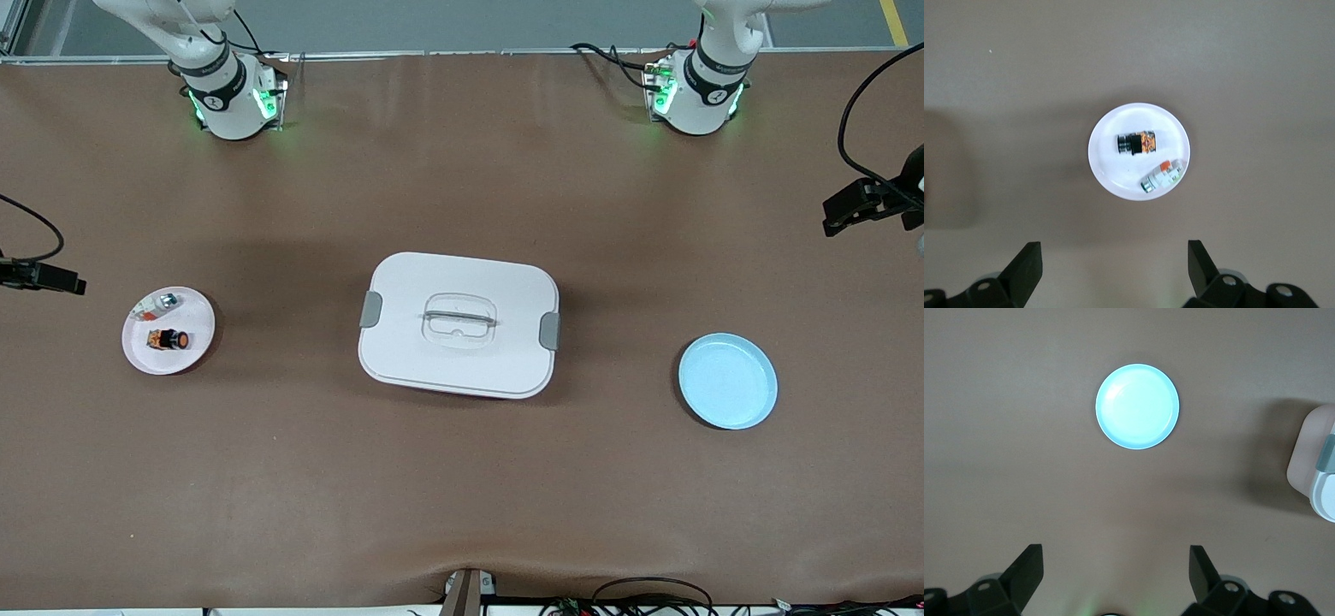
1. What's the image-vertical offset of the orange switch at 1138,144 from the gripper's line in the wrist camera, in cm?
up by 4.6
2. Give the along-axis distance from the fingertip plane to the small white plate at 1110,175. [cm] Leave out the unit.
31.5
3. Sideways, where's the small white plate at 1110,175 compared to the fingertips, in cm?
left by 2.5
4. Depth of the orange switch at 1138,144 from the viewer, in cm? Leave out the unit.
43.3
